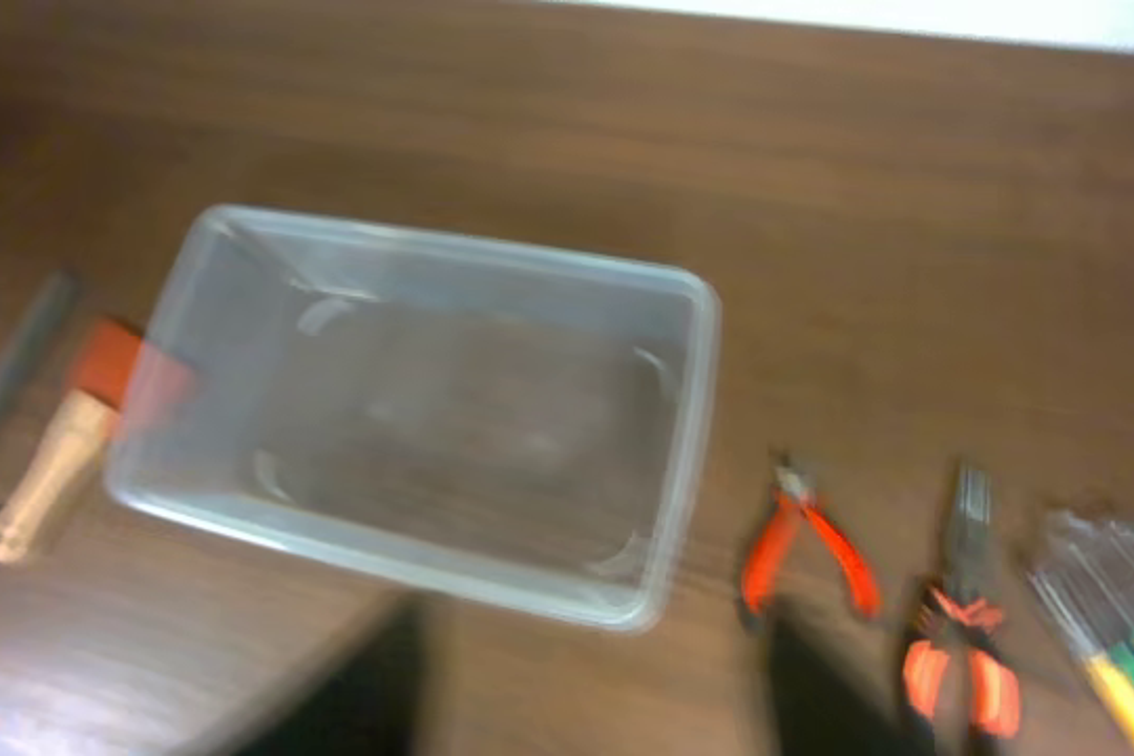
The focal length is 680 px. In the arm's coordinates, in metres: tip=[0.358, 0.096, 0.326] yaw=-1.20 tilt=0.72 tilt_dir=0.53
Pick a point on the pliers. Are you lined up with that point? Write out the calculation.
Pliers: pixel (956, 612)
Where the gripper would land if lowered vertically: (672, 585)
Offset right in the image ≈ 0.161 m
Offset up in the image ≈ -0.014 m
Image right, in the arm's axes = (cos(yaw), sin(yaw)) = (cos(-1.20), sin(-1.20)) = (0.362, -0.932)
Image up, in the arm's axes = (-sin(yaw), cos(yaw)) = (0.932, 0.362)
Move = offset right * image right + offset up * image up = 0.161 * (0.362, -0.932) + (-0.014) * (0.932, 0.362) = (0.045, -0.155) m
Goal = tip + move = (0.358, 0.096) + (0.045, -0.155) = (0.403, -0.059) m
Distance to move = sqrt(0.045^2 + (-0.155)^2) = 0.161 m
Lined up (within 0.02 m)? 0.161 >= 0.02, so no
